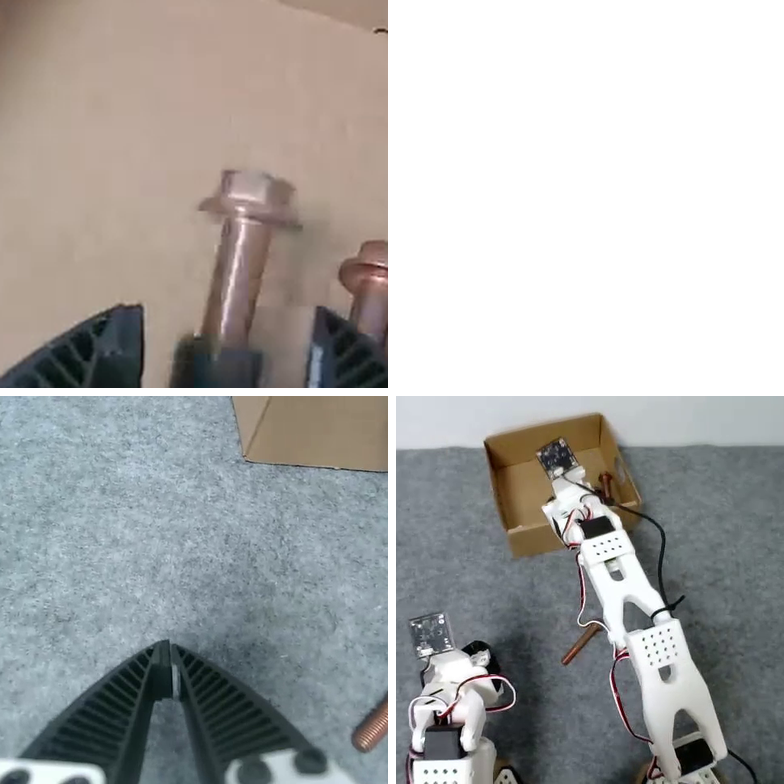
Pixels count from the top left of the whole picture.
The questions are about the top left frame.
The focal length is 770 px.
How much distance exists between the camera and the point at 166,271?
0.19 meters

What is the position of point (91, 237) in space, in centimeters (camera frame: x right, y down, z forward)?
(-2.5, 1.1, 19.0)

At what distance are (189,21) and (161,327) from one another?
9.5cm

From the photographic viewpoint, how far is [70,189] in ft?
0.64

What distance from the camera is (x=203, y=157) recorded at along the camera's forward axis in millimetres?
207

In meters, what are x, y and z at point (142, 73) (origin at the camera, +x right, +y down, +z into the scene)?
(-0.015, -0.034, 0.216)

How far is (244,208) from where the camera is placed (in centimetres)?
16.1

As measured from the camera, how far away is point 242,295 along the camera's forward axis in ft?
0.52

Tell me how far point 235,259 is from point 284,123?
0.07 meters

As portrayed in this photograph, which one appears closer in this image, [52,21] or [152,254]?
[152,254]

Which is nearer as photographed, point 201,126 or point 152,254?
point 152,254

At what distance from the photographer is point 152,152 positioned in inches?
8.05

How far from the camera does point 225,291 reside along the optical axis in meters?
0.16

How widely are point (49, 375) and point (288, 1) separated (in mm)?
160

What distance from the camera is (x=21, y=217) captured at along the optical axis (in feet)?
0.62

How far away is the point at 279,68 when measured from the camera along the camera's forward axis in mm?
225

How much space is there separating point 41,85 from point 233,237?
0.08 m

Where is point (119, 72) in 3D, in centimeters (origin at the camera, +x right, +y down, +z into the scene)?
(-2.1, -3.4, 21.4)

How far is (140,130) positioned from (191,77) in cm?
2.4

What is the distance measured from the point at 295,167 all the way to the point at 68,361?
11.2 centimetres
